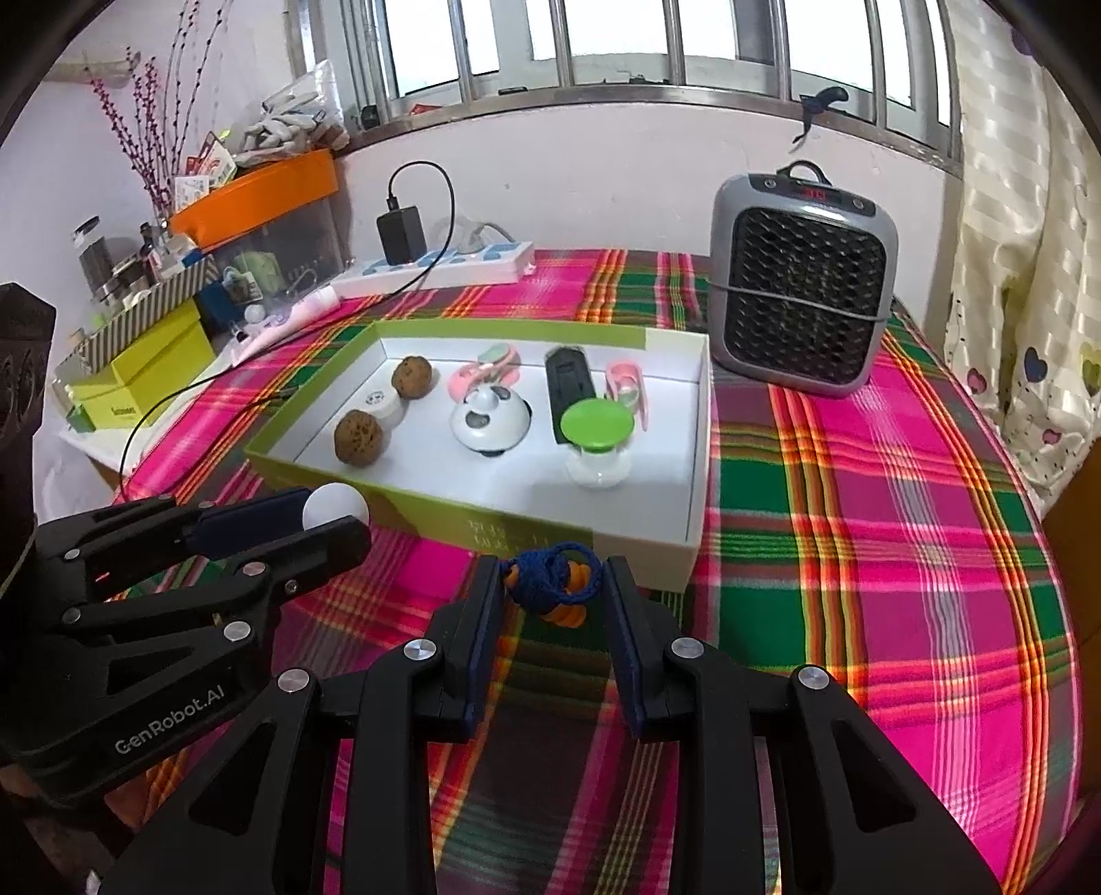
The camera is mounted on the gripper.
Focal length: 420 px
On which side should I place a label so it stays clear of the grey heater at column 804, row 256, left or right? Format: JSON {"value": "left"}
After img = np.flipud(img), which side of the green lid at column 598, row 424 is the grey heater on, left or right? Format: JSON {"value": "right"}
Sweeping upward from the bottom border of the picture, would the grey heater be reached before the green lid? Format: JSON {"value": "no"}
